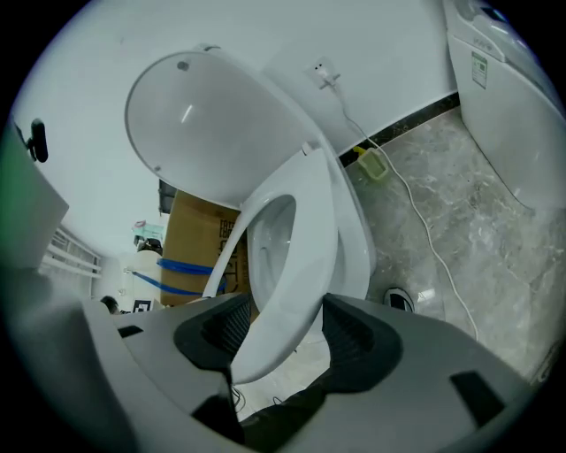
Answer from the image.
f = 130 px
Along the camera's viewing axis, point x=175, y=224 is 15.5 in out.
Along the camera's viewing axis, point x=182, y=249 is 15.3 in out.
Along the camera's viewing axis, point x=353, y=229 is 8.2 in out.
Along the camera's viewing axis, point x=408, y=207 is 16.9 in out.
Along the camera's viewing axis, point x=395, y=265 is 17.0 in out.
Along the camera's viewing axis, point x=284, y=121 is 8.7 in out.
